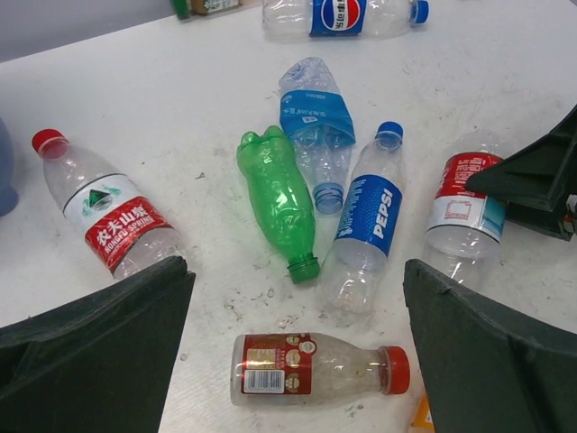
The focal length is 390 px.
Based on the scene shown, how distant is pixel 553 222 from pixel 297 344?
266 millimetres

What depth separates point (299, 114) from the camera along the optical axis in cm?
44.0

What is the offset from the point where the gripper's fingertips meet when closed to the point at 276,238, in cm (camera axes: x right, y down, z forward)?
(-1.4, 0.2, 22.6)

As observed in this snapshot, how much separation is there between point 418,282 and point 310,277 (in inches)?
10.01

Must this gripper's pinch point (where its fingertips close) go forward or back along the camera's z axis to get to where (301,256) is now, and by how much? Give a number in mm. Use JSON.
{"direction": "forward", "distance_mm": 228}

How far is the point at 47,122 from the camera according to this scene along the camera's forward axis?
48.6 cm

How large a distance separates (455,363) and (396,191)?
308 mm

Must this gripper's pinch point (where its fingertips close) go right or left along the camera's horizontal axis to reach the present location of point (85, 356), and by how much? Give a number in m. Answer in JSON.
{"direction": "left", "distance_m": 0.045}

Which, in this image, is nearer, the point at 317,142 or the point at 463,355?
the point at 463,355

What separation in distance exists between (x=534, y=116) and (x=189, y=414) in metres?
0.532

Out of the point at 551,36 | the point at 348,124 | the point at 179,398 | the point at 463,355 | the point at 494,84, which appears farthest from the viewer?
the point at 551,36

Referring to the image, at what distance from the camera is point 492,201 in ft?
1.161

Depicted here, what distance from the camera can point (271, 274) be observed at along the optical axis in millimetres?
398

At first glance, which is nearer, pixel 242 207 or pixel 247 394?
pixel 247 394

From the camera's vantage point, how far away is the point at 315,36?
557 mm

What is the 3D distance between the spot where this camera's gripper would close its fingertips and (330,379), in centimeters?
19.5

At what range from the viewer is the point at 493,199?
355 millimetres

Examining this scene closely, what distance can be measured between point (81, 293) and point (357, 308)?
269 mm

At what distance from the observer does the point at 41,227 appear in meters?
0.422

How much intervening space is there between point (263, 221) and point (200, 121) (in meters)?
0.185

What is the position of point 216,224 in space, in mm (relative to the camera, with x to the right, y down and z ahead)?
(-76, 8, 424)

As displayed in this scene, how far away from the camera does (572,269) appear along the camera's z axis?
39.9cm

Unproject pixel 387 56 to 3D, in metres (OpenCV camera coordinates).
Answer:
(0.139, -0.225, 0.543)

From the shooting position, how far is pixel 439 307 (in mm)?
104

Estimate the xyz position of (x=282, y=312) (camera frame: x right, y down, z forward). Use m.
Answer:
(-0.005, 0.094, 0.381)

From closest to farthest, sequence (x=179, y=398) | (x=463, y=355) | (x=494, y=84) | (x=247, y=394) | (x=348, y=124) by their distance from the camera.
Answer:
(x=463, y=355), (x=247, y=394), (x=179, y=398), (x=348, y=124), (x=494, y=84)
